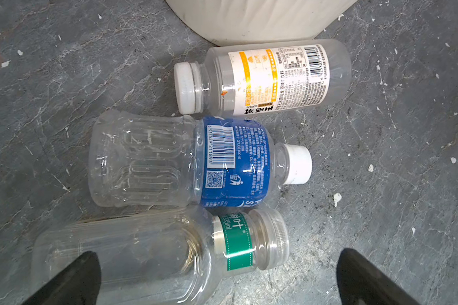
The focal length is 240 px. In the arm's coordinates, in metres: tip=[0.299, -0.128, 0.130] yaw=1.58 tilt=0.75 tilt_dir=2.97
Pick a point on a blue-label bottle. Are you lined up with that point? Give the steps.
Blue-label bottle: at (184, 164)
Where the gripper would land if lowered vertically: (199, 240)
Gap right in the image ~ -0.012 m
Gap up in the image ~ 0.045 m
Image right, in the arm's axes = (cos(yaw), sin(yaw)) = (cos(1.58), sin(1.58)) = (-0.009, 1.000)
Image up, in the arm's axes = (-sin(yaw), cos(yaw)) = (-1.000, -0.009)
Move = gap right * image right + gap up * image up = -0.012 * (-0.009, 1.000) + 0.045 * (-1.000, -0.009) = (-0.045, -0.012) m
Goal = tip + move = (0.299, -0.128) + (-0.045, -0.012) = (0.254, -0.140) m
Length of the move = sqrt((-0.045)**2 + (-0.012)**2) = 0.047 m
Lined up (within 0.02 m)? 0.047 >= 0.02, so no
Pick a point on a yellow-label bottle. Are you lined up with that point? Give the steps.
Yellow-label bottle: at (264, 79)
Where the gripper would land if lowered vertically: (199, 240)
Gap right in the image ~ 0.047 m
Gap up in the image ~ 0.109 m
Image right, in the arm's axes = (cos(yaw), sin(yaw)) = (cos(1.58), sin(1.58)) = (-0.009, 1.000)
Image up, in the arm's axes = (-sin(yaw), cos(yaw)) = (-1.000, -0.009)
Move = gap right * image right + gap up * image up = 0.047 * (-0.009, 1.000) + 0.109 * (-1.000, -0.009) = (-0.109, 0.046) m
Goal = tip + move = (0.299, -0.128) + (-0.109, 0.046) = (0.190, -0.082) m
Length of the move = sqrt((-0.109)**2 + 0.046**2) = 0.118 m
Lined up (within 0.02 m)? 0.118 >= 0.02, so no
